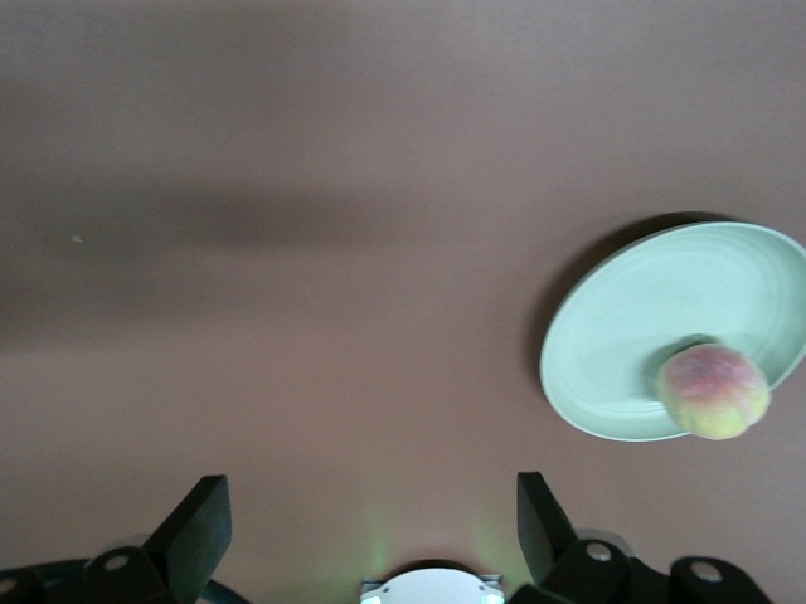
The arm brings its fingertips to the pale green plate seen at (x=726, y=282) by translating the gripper 27.0 cm to the right, 5.1 cm up and 22.9 cm forward.
